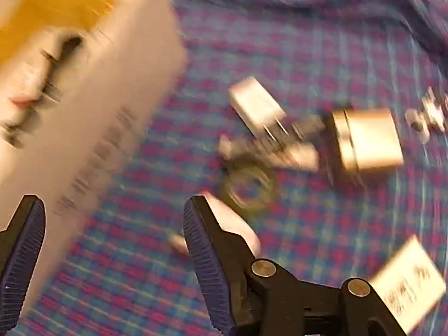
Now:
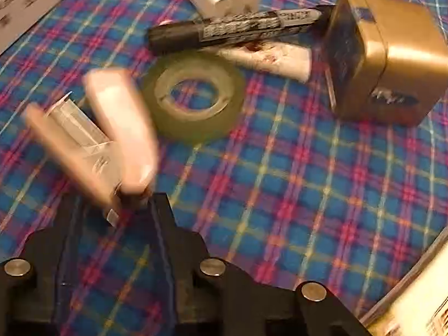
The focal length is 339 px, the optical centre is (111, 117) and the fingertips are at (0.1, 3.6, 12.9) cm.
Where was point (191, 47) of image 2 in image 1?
[245, 159]
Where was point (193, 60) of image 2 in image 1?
[246, 167]
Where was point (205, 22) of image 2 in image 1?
[251, 138]
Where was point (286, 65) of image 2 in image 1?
[302, 164]
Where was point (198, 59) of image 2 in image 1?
[250, 166]
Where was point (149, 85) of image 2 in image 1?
[223, 189]
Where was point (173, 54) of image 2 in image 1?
[234, 165]
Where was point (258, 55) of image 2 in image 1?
[285, 160]
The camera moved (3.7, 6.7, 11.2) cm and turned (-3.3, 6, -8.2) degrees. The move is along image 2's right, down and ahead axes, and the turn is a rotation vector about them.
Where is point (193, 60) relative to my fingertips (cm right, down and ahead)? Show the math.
Same point in image 1: (246, 167)
Lens distortion: too large to triangulate
Depth ≈ 16.0 cm
Right of the camera = (x − centre x) × depth ÷ focal length = (193 − 111) × 16.0 ÷ 339 = 3.9 cm
Down from the camera = (y − centre y) × depth ÷ focal length = (60 − 117) × 16.0 ÷ 339 = -2.7 cm
From the fingertips = (right, down, depth) − fingertips = (3.9, -2.7, 16.0) − (0.1, 3.6, 12.9) = (3.8, -6.3, 3.1) cm
Between the fingers? no
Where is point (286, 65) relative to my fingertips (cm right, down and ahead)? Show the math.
Same point in image 1: (302, 164)
Lens distortion: too large to triangulate
Depth ≈ 14.8 cm
Right of the camera ≈ 8.5 cm
Down from the camera ≈ -2.5 cm
From the fingertips = (right, down, depth) − fingertips = (8.5, -2.5, 14.8) − (0.1, 3.6, 12.9) = (8.4, -6.1, 1.9) cm
Between the fingers? no
